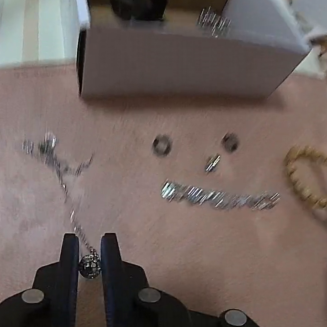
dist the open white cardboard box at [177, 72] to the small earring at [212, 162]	7.1 cm
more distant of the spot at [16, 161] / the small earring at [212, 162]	the small earring at [212, 162]
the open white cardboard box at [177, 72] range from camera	19.7 cm
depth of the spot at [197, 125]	21.9 cm
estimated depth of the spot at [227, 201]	20.3 cm
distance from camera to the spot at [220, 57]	19.2 cm
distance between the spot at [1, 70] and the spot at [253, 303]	26.1 cm
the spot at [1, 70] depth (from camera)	18.3 cm
